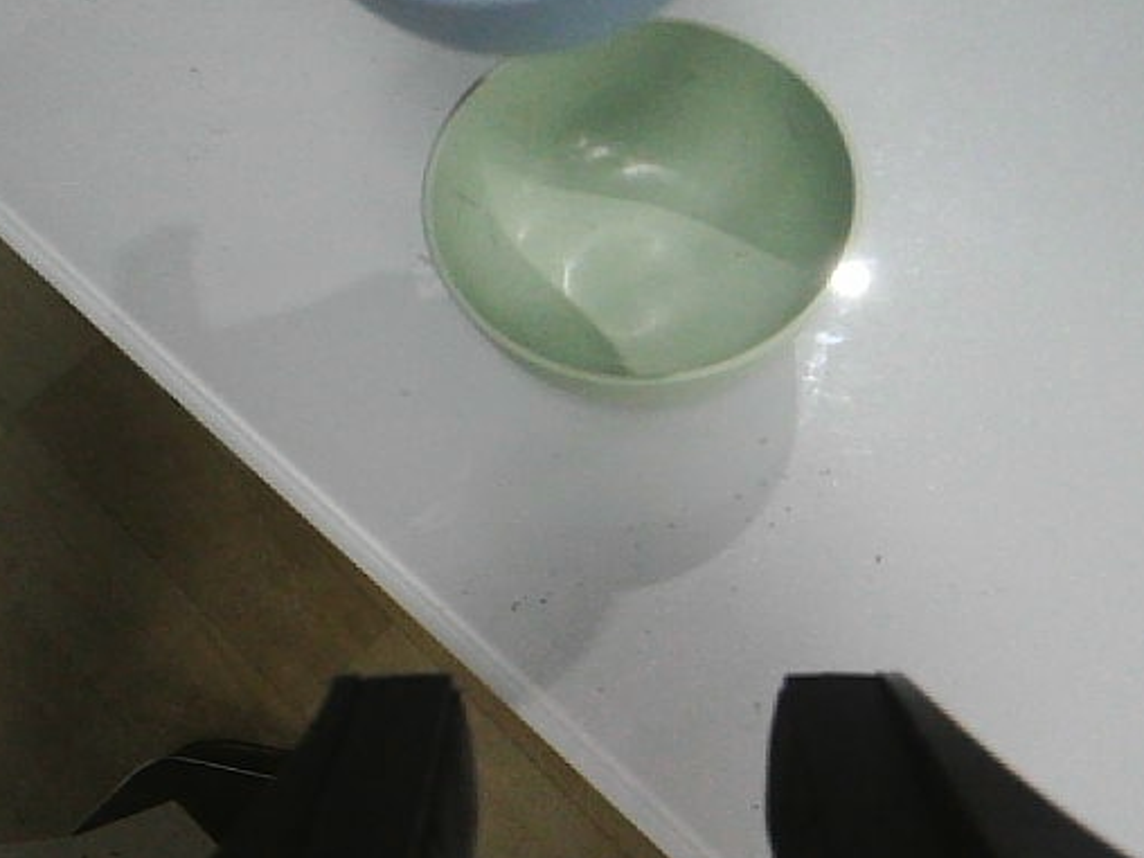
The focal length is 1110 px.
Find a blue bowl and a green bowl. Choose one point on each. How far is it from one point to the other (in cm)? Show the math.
Blue bowl: at (503, 1), depth ≈ 24.7 cm
Green bowl: at (638, 203), depth ≈ 38.5 cm
Offset in the image plane ≈ 3.8 cm
Depth offset = 38.5 - 24.7 = 13.8 cm
Straight-line distance = √(offset in the image plane² + depth offset²) = √(3.8² + 13.8²) = 14.3 cm
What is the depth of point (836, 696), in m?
0.106
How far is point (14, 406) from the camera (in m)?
1.328
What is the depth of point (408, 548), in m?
0.362
